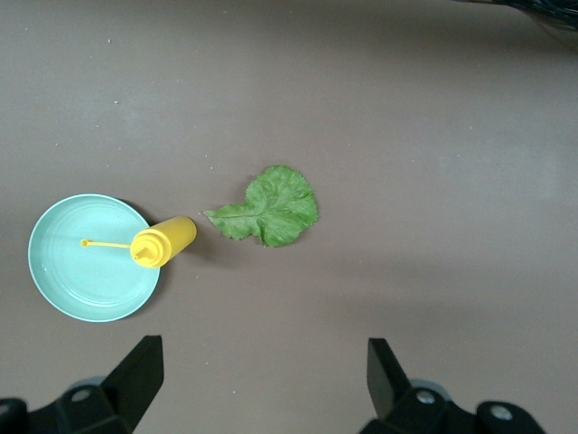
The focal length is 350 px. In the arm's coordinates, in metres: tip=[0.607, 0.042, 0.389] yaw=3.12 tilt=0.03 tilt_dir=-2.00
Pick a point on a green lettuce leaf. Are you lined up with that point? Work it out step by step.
Green lettuce leaf: pixel (277, 210)
Going straight down, the gripper lands at: (278, 235)
Error right in the picture ≈ 0.000 m
Error up in the picture ≈ 0.040 m
Picture right, in the arm's axes = (cos(yaw), sin(yaw)) = (cos(3.12), sin(3.12)) = (-1.000, 0.022)
Picture up, in the arm's axes = (-sin(yaw), cos(yaw)) = (-0.022, -1.000)
Move = error right * picture right + error up * picture up = 0.000 * (-1.000, 0.022) + 0.040 * (-0.022, -1.000) = (-0.001, -0.040) m
Target = tip + move = (0.607, 0.042) + (-0.001, -0.040) = (0.606, 0.002) m
Distance to move = sqrt((-0.001)^2 + (-0.040)^2) = 0.040 m
Lined up (within 0.02 m)? 0.040 >= 0.02, so no
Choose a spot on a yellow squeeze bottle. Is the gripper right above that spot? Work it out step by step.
Yellow squeeze bottle: pixel (155, 244)
Going straight down, the gripper lands at: (278, 235)
Error right in the picture ≈ -0.145 m
Error up in the picture ≈ 0.009 m, ignoring height (the point only appears below the landing spot because of the viewpoint)
Picture right, in the arm's axes = (cos(yaw), sin(yaw)) = (cos(3.12), sin(3.12)) = (-1.000, 0.022)
Picture up, in the arm's axes = (-sin(yaw), cos(yaw)) = (-0.022, -1.000)
Move = error right * picture right + error up * picture up = -0.145 * (-1.000, 0.022) + 0.009 * (-0.022, -1.000) = (0.145, -0.012) m
Target = tip + move = (0.607, 0.042) + (0.145, -0.012) = (0.752, 0.030) m
Distance to move = sqrt(0.145^2 + (-0.012)^2) = 0.145 m
Lined up (within 0.02 m)? 0.145 >= 0.02, so no
